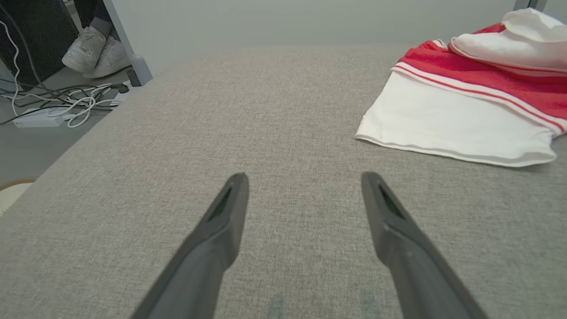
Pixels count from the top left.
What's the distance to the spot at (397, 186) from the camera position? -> I'd estimate 18.5 centimeters.
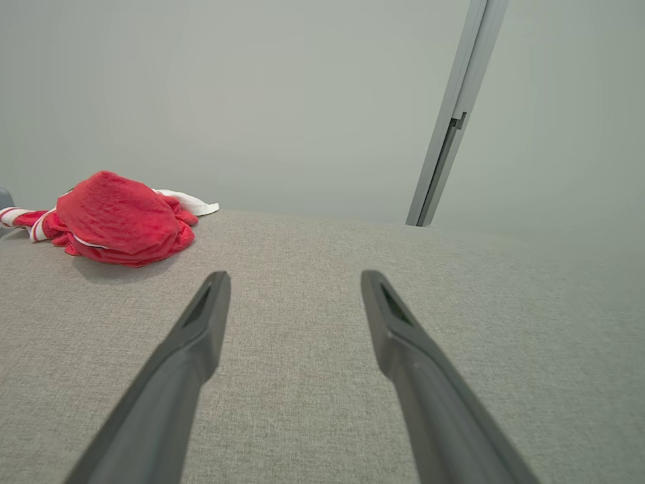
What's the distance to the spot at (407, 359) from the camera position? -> I'd estimate 7.3 centimeters.
